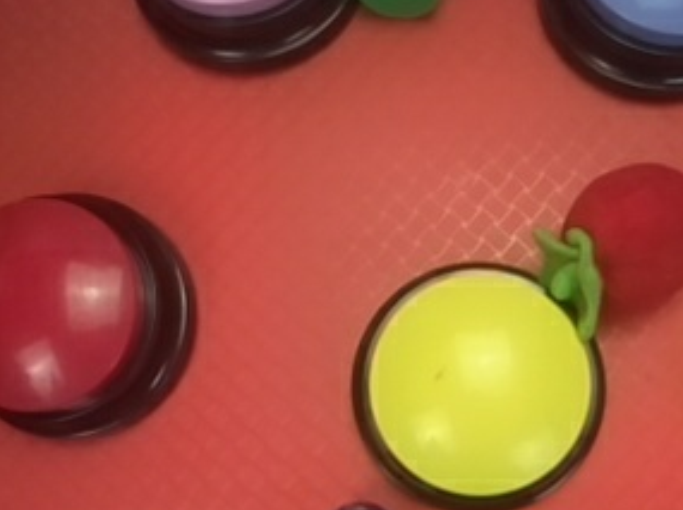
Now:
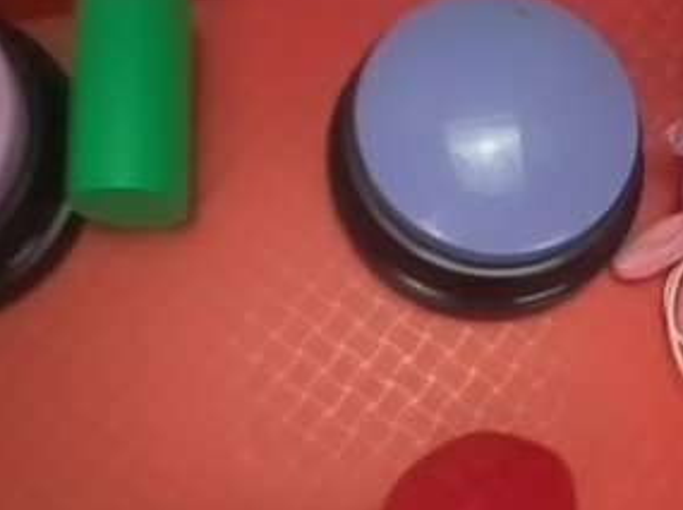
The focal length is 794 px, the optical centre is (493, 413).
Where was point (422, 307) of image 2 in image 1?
[600, 88]
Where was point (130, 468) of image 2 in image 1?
[376, 186]
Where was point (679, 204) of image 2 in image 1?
out of view
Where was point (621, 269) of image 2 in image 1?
out of view
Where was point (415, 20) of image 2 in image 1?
out of view
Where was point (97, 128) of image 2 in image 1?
out of view
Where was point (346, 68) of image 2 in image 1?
out of view
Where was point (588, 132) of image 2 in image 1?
out of view
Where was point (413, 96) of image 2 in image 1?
out of view
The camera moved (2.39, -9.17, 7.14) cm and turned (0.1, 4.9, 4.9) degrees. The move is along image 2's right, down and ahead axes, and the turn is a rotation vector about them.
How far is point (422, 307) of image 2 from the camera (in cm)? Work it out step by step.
In image 1: (600, 88)
Lens distortion: small
With the camera's turn undone = (600, 88) rotated by (-0.1, -4.9, -4.9) degrees = (504, 87)
Parallax in y = 87 - 307 = -220 px
Pixels from centre = 87 - 413 = -326 px
Depth = (focal length * move down - pixels from centre * move ahead) / parallax = (794 * (-9.17) - (-326) * 7.14) / (-220) = (-7280.98 - (-2327.64)) / (-220) = -4953.34 / (-220) = 22.5 cm
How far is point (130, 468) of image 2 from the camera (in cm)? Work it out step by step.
In image 1: (376, 186)
Lens distortion: small
With the camera's turn undone = (376, 186) rotated by (-0.1, -4.9, -4.9) degrees = (286, 197)
Parallax in y = 197 - 468 = -271 px
Pixels from centre = 197 - 413 = -216 px
Depth = (focal length * move down - pixels from centre * move ahead) / parallax = (794 * (-9.17) - (-216) * 7.14) / (-271) = (-7280.98 - (-1542.24)) / (-271) = -5738.74 / (-271) = 21.2 cm
